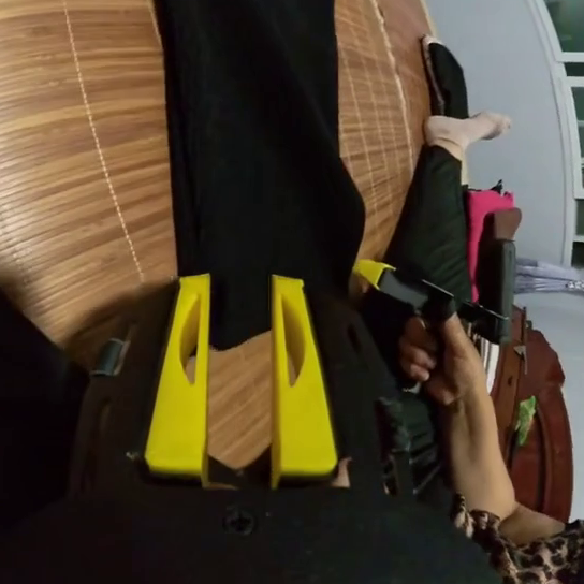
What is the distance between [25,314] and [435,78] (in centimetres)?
120.0

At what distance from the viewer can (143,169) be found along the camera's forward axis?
0.665 feet

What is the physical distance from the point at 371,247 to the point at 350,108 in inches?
9.31

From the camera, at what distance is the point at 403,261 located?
56.6cm

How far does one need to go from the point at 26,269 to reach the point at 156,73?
7.37 inches

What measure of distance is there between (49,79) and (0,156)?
66 mm

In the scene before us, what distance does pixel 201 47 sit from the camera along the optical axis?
0.201 meters

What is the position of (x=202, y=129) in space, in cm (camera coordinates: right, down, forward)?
(-7.0, -13.5, 22.1)

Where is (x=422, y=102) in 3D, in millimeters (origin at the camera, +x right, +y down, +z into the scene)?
(416, -558, 778)

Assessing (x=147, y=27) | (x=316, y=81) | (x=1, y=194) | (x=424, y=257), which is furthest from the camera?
(x=424, y=257)

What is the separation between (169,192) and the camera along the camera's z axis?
0.223m

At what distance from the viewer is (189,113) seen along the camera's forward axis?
21.0cm

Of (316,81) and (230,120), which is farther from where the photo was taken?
(316,81)

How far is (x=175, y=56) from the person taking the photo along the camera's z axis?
195 millimetres

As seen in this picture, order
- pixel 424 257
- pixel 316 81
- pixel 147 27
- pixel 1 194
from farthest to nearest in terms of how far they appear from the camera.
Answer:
pixel 424 257 > pixel 316 81 > pixel 147 27 > pixel 1 194

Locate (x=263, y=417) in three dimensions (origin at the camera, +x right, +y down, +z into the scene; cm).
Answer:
(-3.2, 15.9, 36.7)

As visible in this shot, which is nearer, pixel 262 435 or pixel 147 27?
pixel 147 27

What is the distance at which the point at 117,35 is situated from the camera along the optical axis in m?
0.160

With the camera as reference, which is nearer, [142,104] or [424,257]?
[142,104]

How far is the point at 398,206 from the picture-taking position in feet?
2.043

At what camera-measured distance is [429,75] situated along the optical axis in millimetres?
836

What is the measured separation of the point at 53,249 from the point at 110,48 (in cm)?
16.4

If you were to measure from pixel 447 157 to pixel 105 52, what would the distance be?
80.6 centimetres
